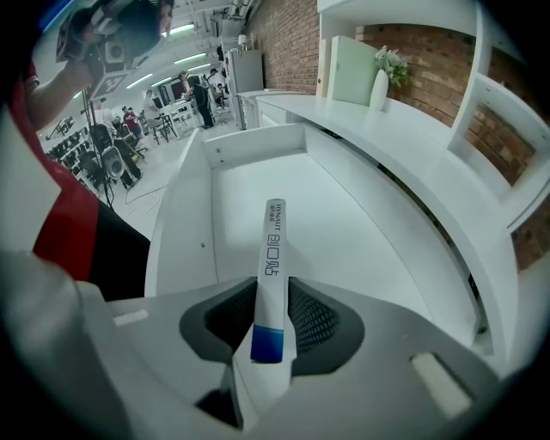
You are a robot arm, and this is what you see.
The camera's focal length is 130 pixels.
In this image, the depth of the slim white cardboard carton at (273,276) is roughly 10.1 cm.
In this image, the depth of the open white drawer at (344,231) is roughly 21.1 cm.
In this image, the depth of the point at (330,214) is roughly 23.4 cm.
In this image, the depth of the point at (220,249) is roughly 20.0 cm.
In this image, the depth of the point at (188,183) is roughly 16.2 cm.
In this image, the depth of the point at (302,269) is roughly 17.9 cm.
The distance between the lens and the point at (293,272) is 17.7 cm.
